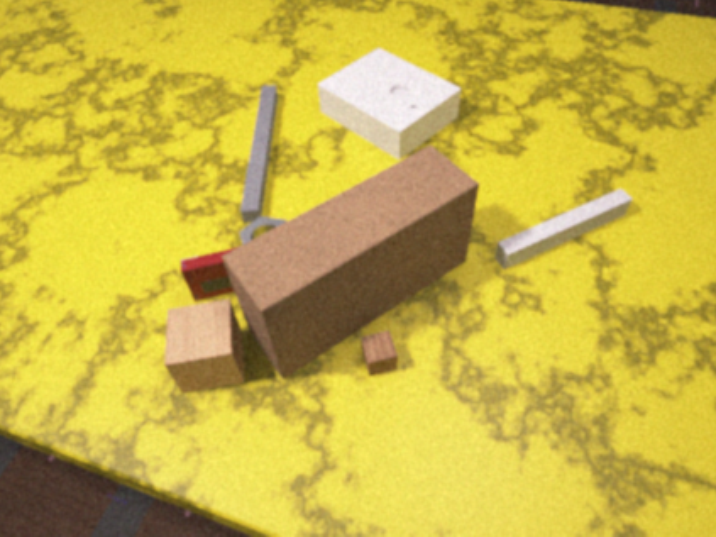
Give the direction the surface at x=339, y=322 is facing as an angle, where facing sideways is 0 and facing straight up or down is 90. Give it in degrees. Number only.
0
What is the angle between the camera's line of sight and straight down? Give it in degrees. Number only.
37
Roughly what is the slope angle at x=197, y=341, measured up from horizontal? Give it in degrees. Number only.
0
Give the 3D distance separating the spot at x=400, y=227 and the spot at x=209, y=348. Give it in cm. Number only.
14.4
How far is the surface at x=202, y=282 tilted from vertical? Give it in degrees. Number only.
0
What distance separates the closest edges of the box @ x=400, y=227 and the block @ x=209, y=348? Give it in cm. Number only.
0.5
